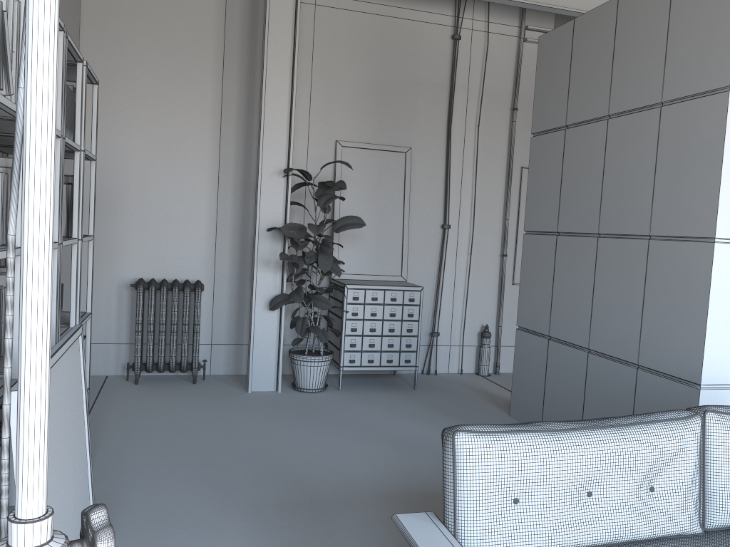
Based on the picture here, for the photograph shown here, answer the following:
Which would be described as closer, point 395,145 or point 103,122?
point 103,122

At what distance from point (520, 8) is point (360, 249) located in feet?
10.5

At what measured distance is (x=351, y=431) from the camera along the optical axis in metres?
4.85

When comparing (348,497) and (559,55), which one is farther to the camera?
(559,55)

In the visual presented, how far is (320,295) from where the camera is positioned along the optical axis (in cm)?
565

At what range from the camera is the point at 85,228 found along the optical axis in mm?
5920

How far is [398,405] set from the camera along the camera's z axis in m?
5.64

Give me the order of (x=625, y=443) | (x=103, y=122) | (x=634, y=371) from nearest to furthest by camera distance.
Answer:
(x=625, y=443)
(x=634, y=371)
(x=103, y=122)

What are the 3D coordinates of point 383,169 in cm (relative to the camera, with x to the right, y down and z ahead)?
(20, -109, 662)

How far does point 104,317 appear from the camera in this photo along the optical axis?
19.8 ft

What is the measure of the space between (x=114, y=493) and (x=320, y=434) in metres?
1.60

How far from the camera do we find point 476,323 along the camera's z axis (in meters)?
7.11

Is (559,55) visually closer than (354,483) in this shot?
No

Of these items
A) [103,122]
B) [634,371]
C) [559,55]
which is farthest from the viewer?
[103,122]

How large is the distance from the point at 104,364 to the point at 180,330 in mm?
770

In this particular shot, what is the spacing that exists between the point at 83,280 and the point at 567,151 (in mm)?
4467

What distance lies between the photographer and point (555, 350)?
4.88 meters

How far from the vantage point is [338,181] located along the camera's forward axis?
19.7 ft

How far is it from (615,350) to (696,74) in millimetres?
1771

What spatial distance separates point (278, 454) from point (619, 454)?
2619mm

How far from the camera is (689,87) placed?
12.1 ft

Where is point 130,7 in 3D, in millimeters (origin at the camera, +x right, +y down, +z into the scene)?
(-2180, -2471, 5868)

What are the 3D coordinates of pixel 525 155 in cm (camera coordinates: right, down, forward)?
(181, -133, 711)
